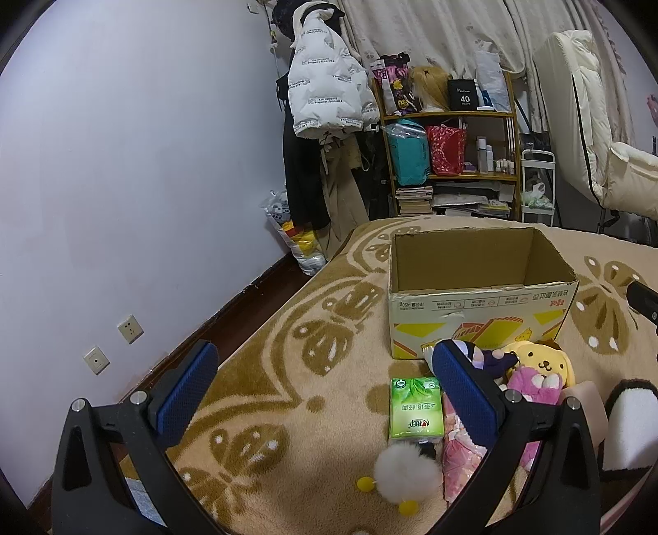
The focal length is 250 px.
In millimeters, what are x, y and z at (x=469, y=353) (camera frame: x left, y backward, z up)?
(-147, -219, -87)

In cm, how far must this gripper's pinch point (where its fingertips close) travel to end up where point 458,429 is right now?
17.9

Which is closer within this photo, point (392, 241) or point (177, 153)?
point (392, 241)

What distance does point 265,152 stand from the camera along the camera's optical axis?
4.095ft

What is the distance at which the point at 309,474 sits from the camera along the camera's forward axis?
0.629ft

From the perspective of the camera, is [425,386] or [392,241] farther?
[392,241]

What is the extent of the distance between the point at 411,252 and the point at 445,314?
5.72 inches

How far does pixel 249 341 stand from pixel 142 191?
2.632ft

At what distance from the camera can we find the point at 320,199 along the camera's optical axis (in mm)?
1218

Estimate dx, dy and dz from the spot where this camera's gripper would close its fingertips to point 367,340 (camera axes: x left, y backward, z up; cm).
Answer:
(-6.0, -21.6, -6.7)

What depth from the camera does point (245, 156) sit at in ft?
3.781

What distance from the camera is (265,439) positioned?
0.813ft

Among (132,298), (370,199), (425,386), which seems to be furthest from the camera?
(370,199)

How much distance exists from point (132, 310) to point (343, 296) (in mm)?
855

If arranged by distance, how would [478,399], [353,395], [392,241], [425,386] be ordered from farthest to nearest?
[392,241] → [353,395] → [425,386] → [478,399]

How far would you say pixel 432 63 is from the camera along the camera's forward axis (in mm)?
954

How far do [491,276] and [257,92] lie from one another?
141.8 cm

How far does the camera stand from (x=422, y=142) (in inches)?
40.99

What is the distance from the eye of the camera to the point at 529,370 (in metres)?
0.179

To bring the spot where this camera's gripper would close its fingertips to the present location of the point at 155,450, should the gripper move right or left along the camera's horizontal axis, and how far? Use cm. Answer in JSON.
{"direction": "left", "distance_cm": 4.1}

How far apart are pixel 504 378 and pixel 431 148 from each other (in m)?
1.149

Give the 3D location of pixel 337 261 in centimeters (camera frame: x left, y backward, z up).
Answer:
(-2.8, -59.7, 1.8)

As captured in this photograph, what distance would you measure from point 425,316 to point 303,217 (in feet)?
3.427

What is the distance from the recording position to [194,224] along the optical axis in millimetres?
991

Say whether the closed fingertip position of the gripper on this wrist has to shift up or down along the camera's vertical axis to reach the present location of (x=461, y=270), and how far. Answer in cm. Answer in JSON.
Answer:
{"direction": "up", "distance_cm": 3.1}

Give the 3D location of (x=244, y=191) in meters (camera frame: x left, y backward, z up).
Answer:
(0.403, -1.183, 0.384)

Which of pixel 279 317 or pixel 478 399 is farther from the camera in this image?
pixel 279 317
